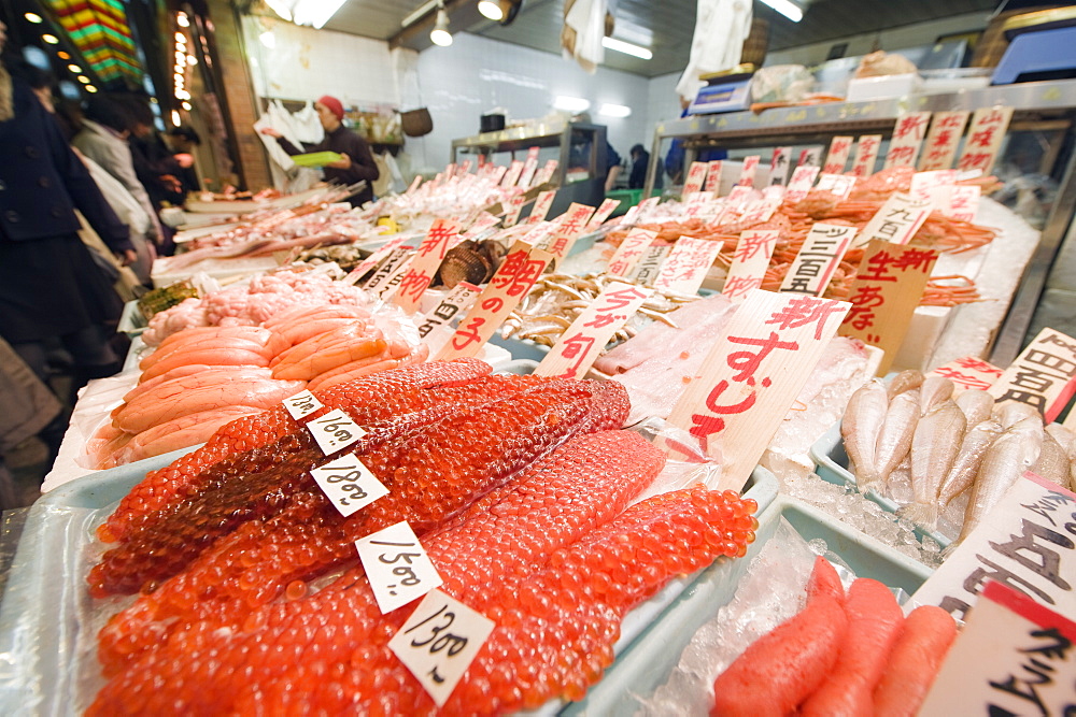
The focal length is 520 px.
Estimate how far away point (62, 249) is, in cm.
167.6
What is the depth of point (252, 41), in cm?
382.4
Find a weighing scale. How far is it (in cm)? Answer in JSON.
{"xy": [724, 91], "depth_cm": 208.2}
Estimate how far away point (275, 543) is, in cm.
42.6
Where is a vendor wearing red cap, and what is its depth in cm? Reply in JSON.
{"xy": [341, 145], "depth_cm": 316.4}
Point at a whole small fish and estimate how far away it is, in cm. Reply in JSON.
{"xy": [933, 459], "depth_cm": 63.5}
